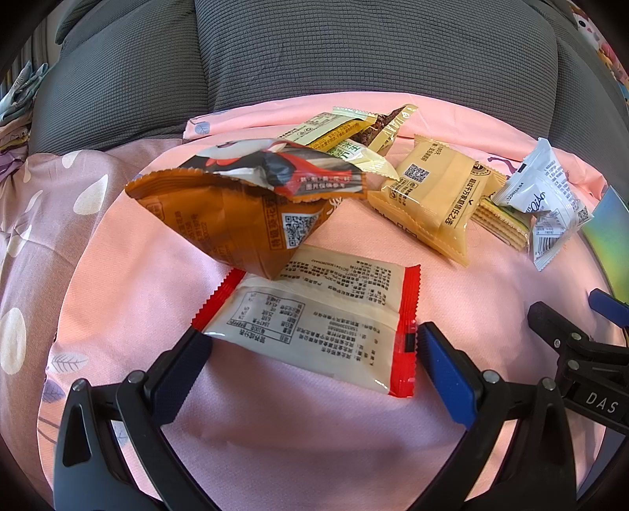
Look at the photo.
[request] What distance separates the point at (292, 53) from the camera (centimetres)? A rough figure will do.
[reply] I'd say 23 centimetres.
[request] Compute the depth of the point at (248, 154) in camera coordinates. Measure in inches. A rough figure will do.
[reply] 3 inches or so.
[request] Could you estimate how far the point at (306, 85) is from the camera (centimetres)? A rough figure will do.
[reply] It's roughly 26 centimetres from the lens.
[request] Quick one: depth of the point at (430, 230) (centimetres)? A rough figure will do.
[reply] Somewhere near 13 centimetres.
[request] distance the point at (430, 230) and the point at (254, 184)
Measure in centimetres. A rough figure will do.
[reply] ~10 centimetres
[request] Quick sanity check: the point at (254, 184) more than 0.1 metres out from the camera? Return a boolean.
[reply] False
